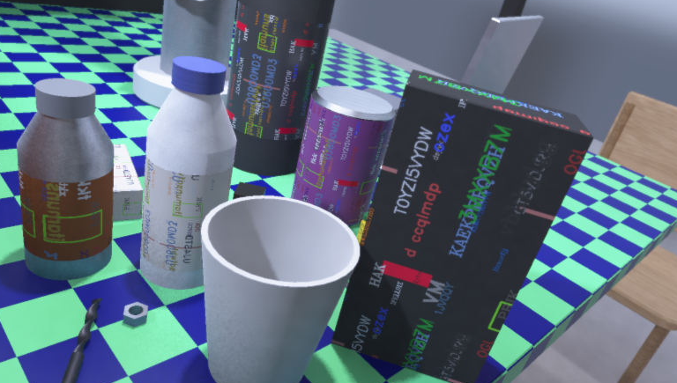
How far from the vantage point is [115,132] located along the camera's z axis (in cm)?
51.8

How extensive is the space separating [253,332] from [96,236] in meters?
0.142

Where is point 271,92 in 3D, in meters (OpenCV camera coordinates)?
(-0.062, -0.093, 0.465)

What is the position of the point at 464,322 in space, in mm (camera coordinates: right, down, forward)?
(74, 77, 290)

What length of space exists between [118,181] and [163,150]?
11.7 centimetres

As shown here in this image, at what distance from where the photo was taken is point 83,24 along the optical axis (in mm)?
853

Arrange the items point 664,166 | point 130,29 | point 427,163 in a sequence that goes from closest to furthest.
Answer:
1. point 427,163
2. point 130,29
3. point 664,166

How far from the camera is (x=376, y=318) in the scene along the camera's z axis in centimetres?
30.3

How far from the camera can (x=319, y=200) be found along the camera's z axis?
432 mm

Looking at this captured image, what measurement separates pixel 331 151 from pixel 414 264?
6.16 inches

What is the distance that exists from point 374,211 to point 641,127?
1482 mm

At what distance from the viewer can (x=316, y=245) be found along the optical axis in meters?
0.291

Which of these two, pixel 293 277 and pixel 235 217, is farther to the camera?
pixel 293 277

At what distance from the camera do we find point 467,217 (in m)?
0.263

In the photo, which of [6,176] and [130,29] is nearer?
[6,176]

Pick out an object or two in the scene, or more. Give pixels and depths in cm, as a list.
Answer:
- can [342,150]: 40.8 cm
- cup [264,313]: 23.0 cm
- box [456,224]: 26.6 cm
- nut [135,310]: 30.4 cm

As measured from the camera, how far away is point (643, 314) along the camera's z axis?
116.6cm

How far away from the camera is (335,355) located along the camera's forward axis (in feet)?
1.022
